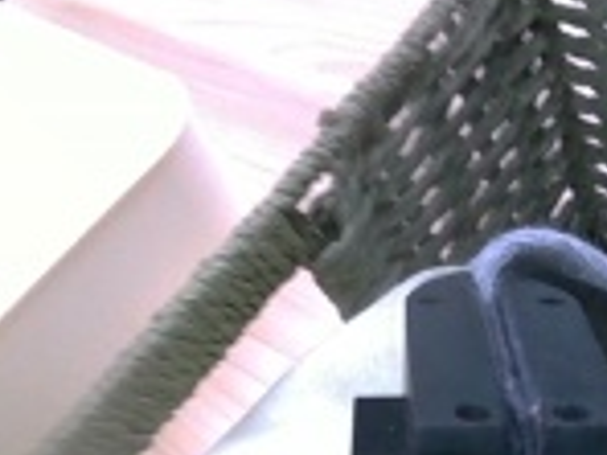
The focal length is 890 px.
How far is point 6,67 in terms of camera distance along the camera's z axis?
0.425m

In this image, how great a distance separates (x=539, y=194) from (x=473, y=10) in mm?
65

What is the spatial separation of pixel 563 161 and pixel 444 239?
51 mm

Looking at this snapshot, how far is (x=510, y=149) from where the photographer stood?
228mm

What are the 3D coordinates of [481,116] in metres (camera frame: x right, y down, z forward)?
(0.043, -0.026, 0.213)

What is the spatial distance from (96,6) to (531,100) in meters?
0.353

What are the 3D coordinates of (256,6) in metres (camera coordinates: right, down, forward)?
(-0.021, -0.108, 0.451)

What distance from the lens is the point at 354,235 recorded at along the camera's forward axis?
193 mm

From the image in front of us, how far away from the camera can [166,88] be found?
0.294 meters

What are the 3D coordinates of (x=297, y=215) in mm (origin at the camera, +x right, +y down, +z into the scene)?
(-1, -2, 182)

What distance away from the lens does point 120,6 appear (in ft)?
1.667

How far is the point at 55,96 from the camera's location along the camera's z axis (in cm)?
40.6

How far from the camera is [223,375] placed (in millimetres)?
310

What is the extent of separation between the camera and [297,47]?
0.416 metres

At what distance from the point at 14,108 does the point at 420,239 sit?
0.264m

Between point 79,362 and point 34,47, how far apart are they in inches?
5.88

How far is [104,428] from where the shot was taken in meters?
0.165
